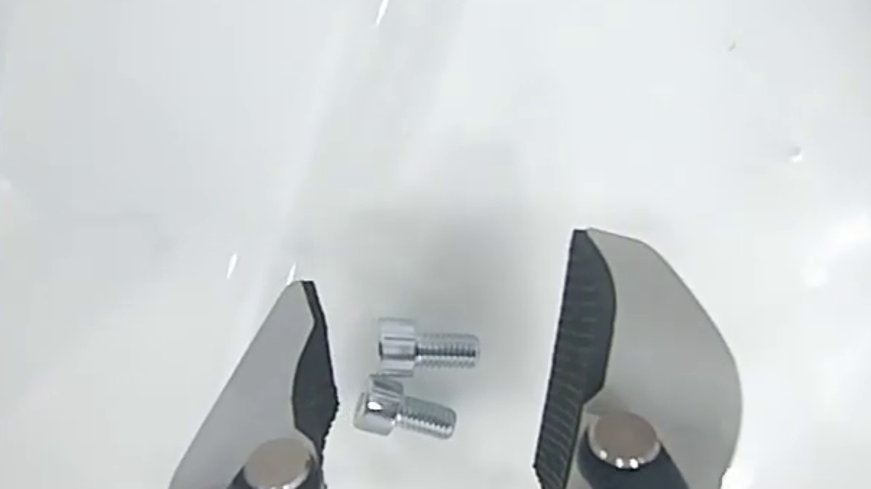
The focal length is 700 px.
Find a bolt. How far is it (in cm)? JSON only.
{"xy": [382, 408], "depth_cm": 15.7}
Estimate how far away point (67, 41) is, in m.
0.139
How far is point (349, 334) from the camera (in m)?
0.156
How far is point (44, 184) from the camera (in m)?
0.149
